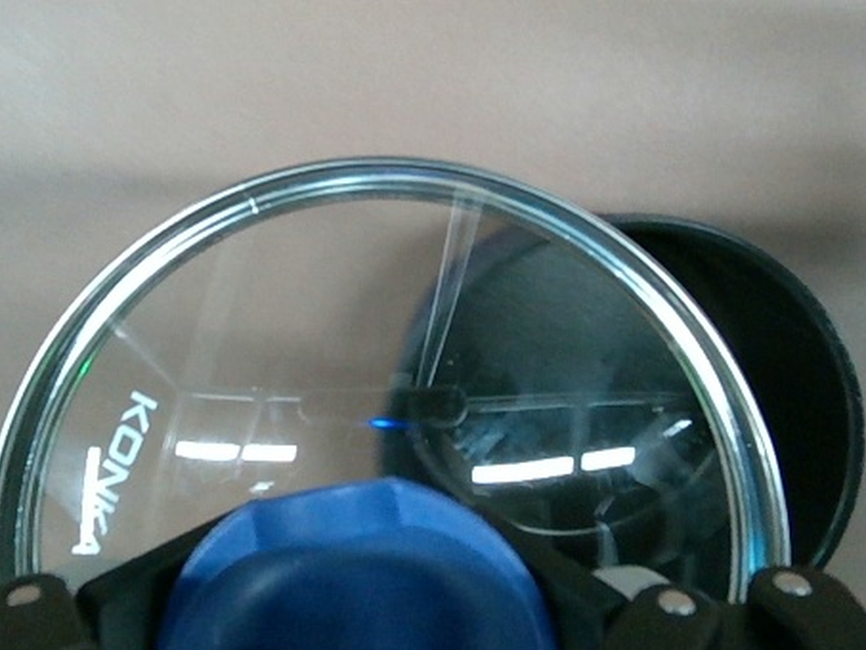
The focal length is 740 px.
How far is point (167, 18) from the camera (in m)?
0.312
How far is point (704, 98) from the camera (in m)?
0.321
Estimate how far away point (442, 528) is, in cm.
11.9
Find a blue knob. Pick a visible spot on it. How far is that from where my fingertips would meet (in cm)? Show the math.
Where the fingertips would meet: pixel (372, 533), depth ≈ 16.4 cm
Blue knob: pixel (358, 599), depth ≈ 11.6 cm
Forward = object depth - fingertip depth = 11.6 - 16.4 = -4.8 cm
Right of the fingertips ≈ 0.1 cm
Down from the fingertips ≈ -0.8 cm
Total distance = √(forward² + right² + down²) = √((-4.8)² + 0.1² + (-0.8)²) = 4.9 cm
